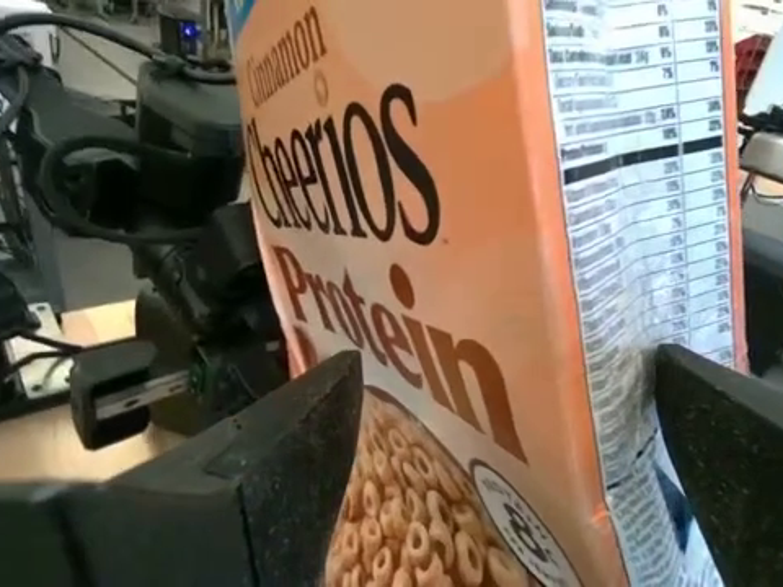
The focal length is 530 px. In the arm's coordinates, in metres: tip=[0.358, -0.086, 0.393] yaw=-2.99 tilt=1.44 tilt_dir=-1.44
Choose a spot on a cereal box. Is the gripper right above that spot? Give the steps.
Cereal box: pixel (490, 141)
Going straight down, the gripper lands at: (498, 382)
Gap right in the image ≈ -0.011 m
Gap up in the image ≈ 0.003 m
Image right, in the arm's axes = (cos(yaw), sin(yaw)) = (cos(-2.99), sin(-2.99)) = (-0.989, -0.151)
Image up, in the arm's axes = (-sin(yaw), cos(yaw)) = (0.151, -0.989)
Move = gap right × image right + gap up × image up = -0.011 × (-0.989, -0.151) + 0.003 × (0.151, -0.989) = (0.011, -0.001) m
New position = tip + move = (0.358, -0.086) + (0.011, -0.001) = (0.369, -0.087) m
Length of the move = √(0.011² + (-0.001)²) = 0.011 m
Lined up (within 0.02 m)? 0.011 < 0.02, so yes
